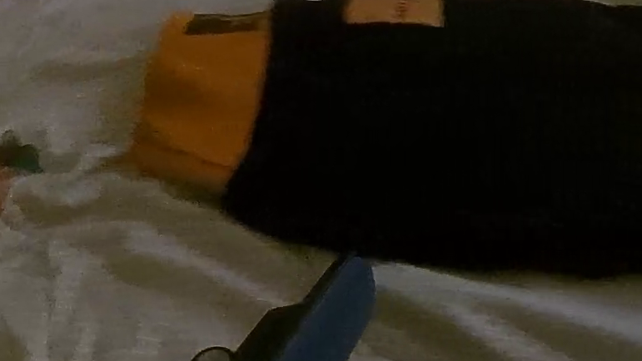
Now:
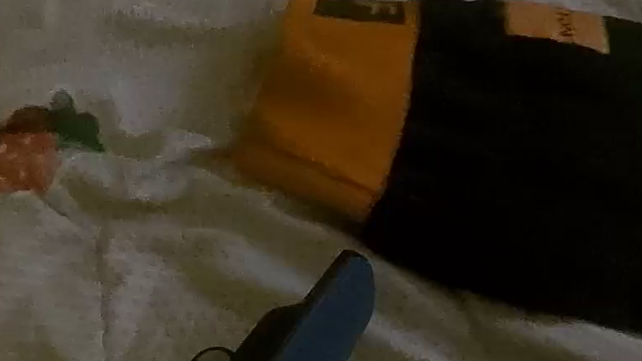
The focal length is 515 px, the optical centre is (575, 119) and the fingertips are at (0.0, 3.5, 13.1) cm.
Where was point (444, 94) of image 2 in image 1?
[294, 83]
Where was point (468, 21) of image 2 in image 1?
[316, 18]
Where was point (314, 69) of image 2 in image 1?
[183, 78]
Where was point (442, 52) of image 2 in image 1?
[292, 49]
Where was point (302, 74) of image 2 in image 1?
[174, 84]
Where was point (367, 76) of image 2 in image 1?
[227, 77]
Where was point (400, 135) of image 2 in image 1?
[255, 122]
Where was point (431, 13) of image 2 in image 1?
[281, 17]
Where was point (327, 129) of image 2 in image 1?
[196, 125]
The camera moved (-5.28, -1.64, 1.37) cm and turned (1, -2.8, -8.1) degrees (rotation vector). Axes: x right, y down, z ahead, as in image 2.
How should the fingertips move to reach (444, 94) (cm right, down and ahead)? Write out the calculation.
In image 1: (294, 83)
Lens distortion: too large to triangulate
Estimated depth ~ 15.9 cm
Right of the camera = (x - centre x) * depth / focal length = (444 - 575) * 15.9 / 515 = -4.0 cm
Down from the camera = (y - centre y) * depth / focal length = (94 - 119) * 15.9 / 515 = -0.8 cm
Offset = (right, down, depth) - fingertips = (-4.0, -0.8, 15.9) - (0.0, 3.5, 13.1) = (-4.0, -4.3, 2.8) cm
Would the fingertips close on that exact spot? no
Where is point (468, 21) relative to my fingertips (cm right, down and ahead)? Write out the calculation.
In image 1: (316, 18)
Lens distortion: too large to triangulate
Estimated depth ~ 18.0 cm
Right of the camera = (x - centre x) * depth / focal length = (468 - 575) * 18.0 / 515 = -3.7 cm
Down from the camera = (y - centre y) * depth / focal length = (21 - 119) * 18.0 / 515 = -3.4 cm
Offset = (right, down, depth) - fingertips = (-3.7, -3.4, 18.0) - (0.0, 3.5, 13.1) = (-3.7, -6.9, 4.9) cm
Would the fingertips close on that exact spot? no
